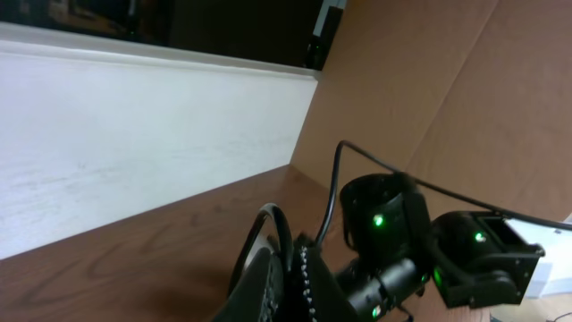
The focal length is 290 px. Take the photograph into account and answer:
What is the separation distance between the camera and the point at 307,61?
1.049m

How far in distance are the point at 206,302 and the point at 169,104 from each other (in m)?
0.401

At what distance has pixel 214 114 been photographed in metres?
0.722

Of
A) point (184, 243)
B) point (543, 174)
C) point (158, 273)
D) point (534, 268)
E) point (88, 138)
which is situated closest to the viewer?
point (534, 268)

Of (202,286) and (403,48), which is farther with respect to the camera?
(403,48)

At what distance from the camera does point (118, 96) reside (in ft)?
1.673

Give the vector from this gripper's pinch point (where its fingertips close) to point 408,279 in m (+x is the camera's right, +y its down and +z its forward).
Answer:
(0.113, 0.076, 0.173)

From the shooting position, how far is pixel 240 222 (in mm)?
785

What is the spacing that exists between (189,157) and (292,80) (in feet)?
1.358

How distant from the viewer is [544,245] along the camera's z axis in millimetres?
257

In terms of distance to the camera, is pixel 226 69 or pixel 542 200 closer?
pixel 226 69

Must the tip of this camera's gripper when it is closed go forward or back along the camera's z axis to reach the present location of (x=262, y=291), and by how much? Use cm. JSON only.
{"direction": "back", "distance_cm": 2.9}

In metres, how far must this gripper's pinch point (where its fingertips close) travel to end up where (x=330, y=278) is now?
0.027

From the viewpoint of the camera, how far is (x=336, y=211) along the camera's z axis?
3.297ft

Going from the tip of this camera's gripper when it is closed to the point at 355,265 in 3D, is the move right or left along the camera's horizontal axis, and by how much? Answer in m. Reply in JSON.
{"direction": "right", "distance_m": 0.066}

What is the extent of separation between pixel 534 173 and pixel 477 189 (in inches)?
5.51

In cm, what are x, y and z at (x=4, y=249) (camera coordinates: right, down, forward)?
(-47.6, 14.9, 48.3)

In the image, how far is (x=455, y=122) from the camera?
2.797ft

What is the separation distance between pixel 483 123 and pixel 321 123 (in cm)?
51.2

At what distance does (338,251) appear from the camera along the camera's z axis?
0.816m

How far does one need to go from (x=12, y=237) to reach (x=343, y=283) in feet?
1.825

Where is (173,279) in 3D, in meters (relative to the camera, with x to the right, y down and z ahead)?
(-0.224, 0.231, 0.564)

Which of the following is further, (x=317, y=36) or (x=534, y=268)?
(x=317, y=36)

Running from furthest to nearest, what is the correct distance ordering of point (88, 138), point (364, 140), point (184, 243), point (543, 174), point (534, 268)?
point (364, 140) → point (543, 174) → point (184, 243) → point (88, 138) → point (534, 268)

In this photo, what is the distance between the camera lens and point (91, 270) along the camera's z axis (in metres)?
0.522

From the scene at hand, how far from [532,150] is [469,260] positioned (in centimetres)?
73.3

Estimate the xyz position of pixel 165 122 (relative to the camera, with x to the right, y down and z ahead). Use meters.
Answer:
(-0.261, -0.084, 0.617)
